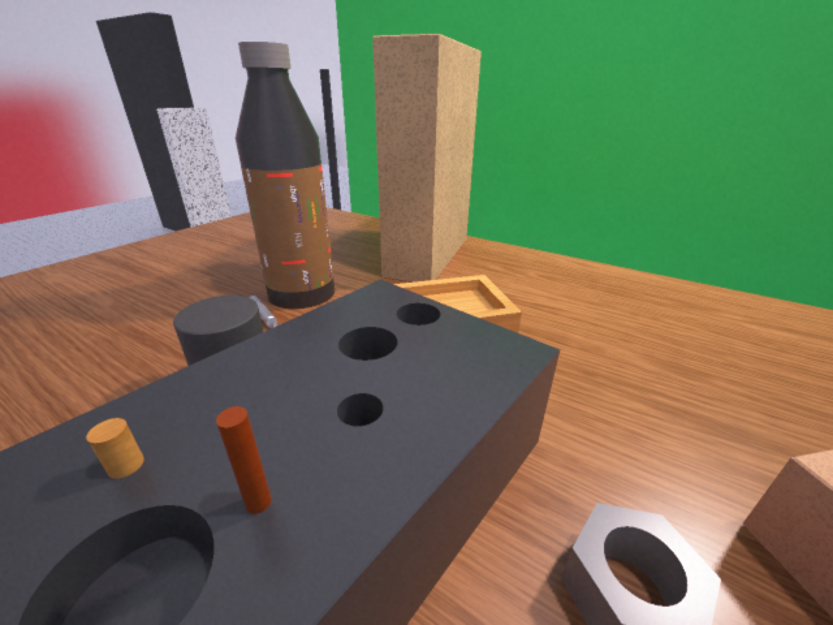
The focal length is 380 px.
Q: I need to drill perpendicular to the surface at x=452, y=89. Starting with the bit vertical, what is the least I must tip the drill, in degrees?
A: 90 degrees.
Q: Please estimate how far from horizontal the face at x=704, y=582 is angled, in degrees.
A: 0 degrees.
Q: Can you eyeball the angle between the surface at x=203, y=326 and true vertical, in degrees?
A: 89 degrees.
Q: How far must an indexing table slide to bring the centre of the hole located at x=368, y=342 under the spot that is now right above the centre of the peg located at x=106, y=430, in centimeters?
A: 9 cm.
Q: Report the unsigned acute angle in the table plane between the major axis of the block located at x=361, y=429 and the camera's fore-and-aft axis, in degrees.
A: 40 degrees.
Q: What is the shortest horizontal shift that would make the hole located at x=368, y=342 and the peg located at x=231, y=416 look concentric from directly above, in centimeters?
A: 8 cm.
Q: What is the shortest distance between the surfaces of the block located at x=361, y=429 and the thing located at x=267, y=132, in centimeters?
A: 9 cm.
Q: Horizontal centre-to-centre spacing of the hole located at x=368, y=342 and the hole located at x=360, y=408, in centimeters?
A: 4 cm.
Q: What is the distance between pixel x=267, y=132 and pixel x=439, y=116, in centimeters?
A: 12 cm.
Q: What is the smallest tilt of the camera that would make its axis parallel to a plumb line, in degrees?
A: 60 degrees.
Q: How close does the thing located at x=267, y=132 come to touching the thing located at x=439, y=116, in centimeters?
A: 5 cm.
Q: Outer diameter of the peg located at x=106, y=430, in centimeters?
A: 1 cm.
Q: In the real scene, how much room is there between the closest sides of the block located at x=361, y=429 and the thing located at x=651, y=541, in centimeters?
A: 3 cm.
